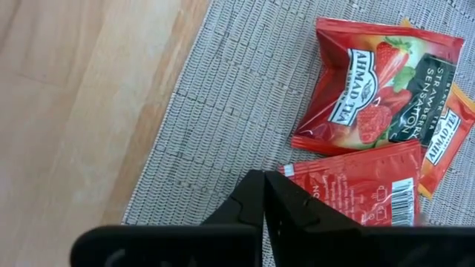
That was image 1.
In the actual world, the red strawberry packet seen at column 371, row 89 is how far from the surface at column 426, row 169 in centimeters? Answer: approximately 6.2 centimetres
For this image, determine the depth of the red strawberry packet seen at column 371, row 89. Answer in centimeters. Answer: approximately 10.3 centimetres
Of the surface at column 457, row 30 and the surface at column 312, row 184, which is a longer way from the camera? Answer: the surface at column 457, row 30
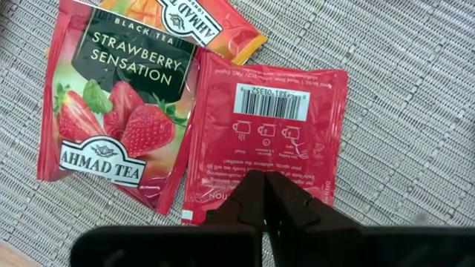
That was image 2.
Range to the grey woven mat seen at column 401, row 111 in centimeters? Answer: approximately 10.4 centimetres
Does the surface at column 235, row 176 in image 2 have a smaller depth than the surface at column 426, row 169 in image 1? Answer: yes
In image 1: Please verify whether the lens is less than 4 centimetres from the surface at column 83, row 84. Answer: no
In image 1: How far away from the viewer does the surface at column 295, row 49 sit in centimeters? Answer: approximately 11.3 centimetres
